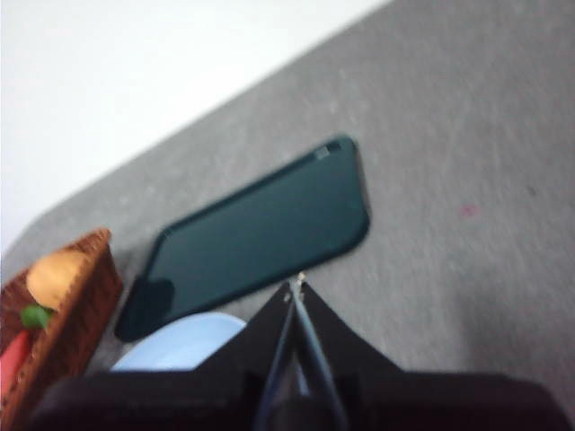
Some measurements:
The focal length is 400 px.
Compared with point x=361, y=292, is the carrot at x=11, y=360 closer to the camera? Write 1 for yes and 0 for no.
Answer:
0
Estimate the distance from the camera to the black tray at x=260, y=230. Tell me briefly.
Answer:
Depth: 0.366 m.
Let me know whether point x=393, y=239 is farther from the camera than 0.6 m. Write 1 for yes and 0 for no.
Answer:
0
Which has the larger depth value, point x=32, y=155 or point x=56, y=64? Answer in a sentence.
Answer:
The more distant is point x=32, y=155.
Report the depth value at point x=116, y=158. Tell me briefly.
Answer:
Roughly 0.838 m.
